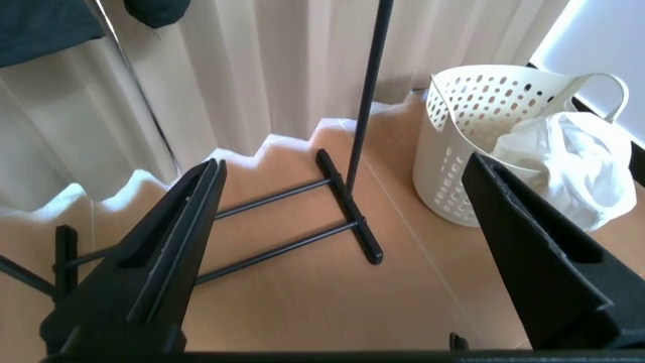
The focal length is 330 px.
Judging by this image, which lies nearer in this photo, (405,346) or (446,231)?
(405,346)

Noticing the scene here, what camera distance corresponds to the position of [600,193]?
2.184 feet

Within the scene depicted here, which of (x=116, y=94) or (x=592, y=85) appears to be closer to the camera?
(x=116, y=94)

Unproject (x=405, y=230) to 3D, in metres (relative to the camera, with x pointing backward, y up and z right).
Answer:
(-0.956, -0.140, 0.247)

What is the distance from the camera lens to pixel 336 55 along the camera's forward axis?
0.980m

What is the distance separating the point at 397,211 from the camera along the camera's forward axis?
99.5 centimetres

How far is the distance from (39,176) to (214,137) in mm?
450

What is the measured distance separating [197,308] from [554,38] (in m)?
1.513

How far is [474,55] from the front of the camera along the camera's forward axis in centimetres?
119.4

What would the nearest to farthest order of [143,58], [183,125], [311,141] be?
1. [143,58]
2. [183,125]
3. [311,141]

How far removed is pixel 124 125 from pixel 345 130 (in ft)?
2.250

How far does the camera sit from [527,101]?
3.116ft

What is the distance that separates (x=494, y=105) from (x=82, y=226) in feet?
4.095

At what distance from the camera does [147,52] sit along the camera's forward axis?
68.6cm

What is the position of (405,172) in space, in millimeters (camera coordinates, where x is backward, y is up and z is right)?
(-1082, 30, 279)

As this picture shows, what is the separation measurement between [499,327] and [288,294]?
1.731 feet

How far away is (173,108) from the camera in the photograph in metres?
0.817

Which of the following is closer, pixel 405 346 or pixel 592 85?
pixel 405 346

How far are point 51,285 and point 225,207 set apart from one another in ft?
1.427

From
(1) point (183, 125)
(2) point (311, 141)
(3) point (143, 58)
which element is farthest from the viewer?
(2) point (311, 141)

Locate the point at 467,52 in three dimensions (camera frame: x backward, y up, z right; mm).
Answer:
(-1171, 462, 523)

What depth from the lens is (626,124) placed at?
109.9 centimetres

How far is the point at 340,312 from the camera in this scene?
2.666ft
